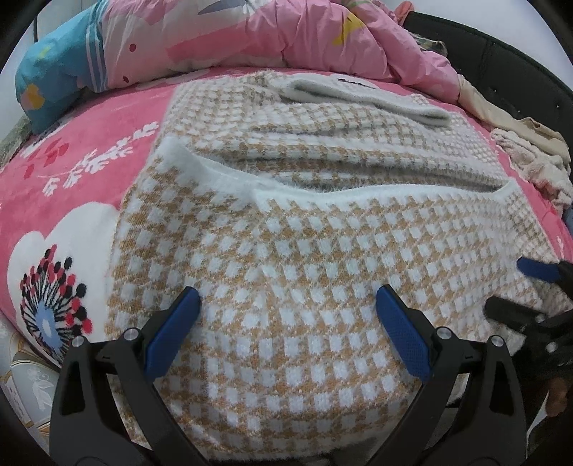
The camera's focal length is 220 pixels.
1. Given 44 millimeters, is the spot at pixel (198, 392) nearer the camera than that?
No.
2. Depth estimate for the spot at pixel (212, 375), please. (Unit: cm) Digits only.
8.2
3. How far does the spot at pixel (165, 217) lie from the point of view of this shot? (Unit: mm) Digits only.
104
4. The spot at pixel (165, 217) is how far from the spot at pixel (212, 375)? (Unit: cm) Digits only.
8.3
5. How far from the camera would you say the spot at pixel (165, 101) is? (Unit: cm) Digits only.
26.1
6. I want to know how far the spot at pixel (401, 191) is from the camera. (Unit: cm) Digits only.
12.9
